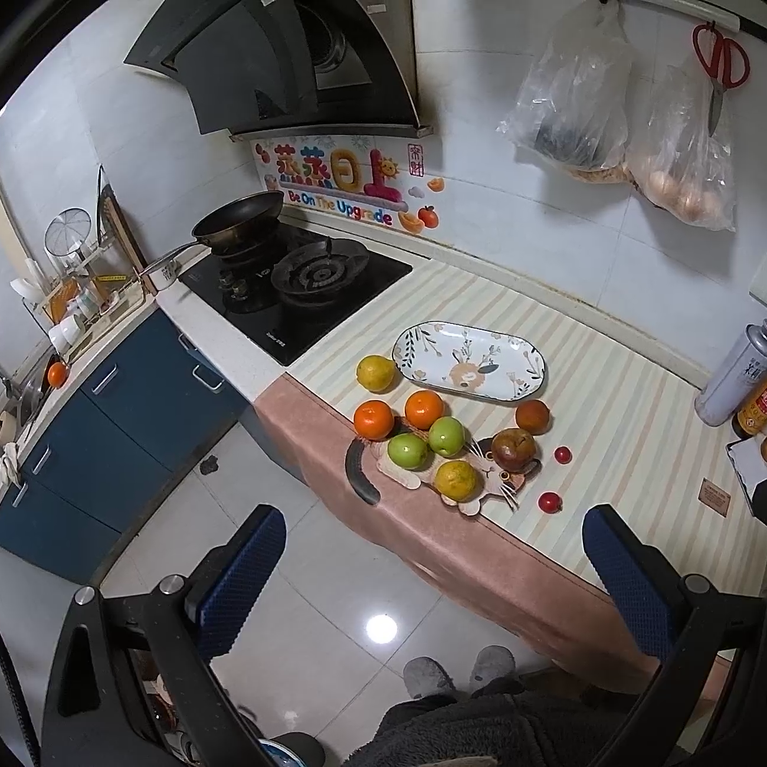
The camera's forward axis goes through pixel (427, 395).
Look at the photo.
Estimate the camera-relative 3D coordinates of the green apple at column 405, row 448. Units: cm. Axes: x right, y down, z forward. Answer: -3.9, 6.9, 52.0
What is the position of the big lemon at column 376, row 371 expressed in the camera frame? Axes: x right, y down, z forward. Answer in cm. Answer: -9.5, -4.9, 59.7
